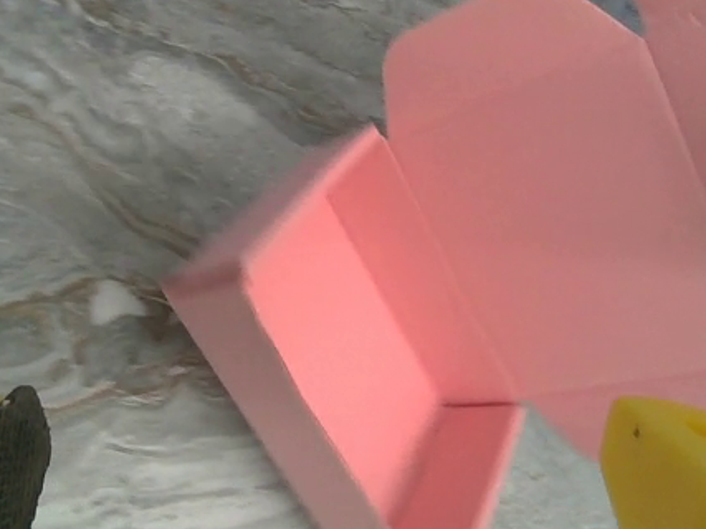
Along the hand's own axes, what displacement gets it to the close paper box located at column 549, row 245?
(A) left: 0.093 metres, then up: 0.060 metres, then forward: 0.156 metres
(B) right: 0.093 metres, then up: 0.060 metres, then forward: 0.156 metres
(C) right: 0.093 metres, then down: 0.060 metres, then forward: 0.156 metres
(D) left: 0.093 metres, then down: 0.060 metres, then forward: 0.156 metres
(C)
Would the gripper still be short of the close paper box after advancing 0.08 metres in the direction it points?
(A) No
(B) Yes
(B)
